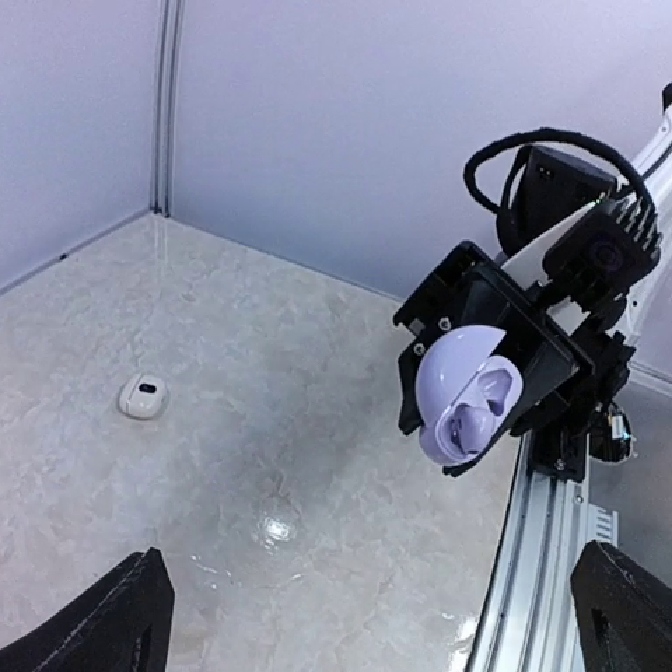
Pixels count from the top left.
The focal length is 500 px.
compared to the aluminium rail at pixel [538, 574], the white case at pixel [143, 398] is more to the left in this shot.
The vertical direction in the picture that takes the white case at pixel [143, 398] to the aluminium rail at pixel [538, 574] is down.
